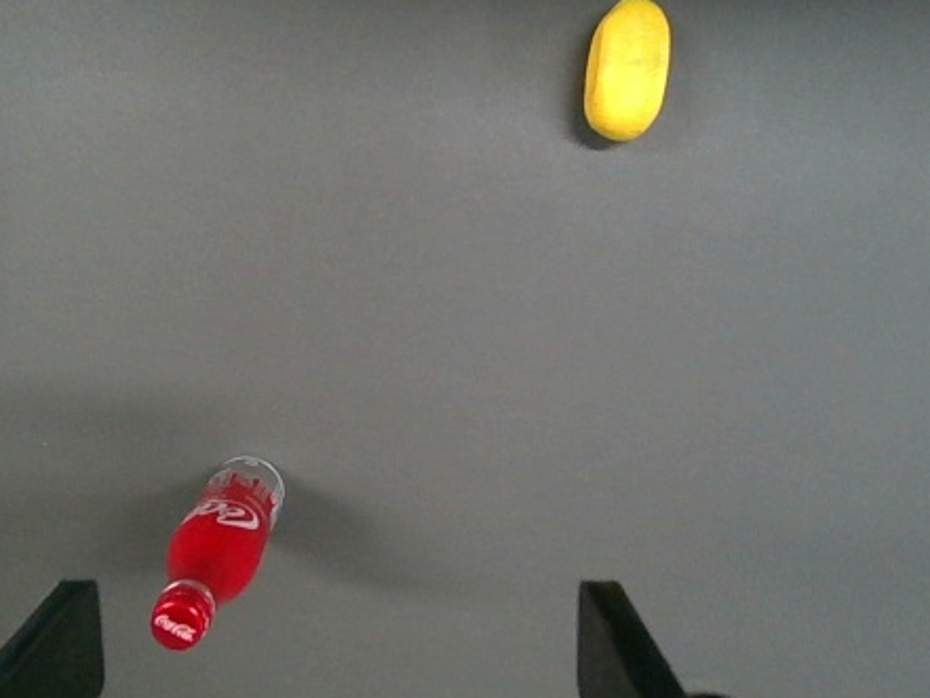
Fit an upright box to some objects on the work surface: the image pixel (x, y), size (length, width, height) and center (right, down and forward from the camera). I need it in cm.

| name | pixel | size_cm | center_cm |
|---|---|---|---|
| red soda bottle | [216, 551] | [4.8, 4.3, 18.7] | [-14.2, 10.7, 47.9] |

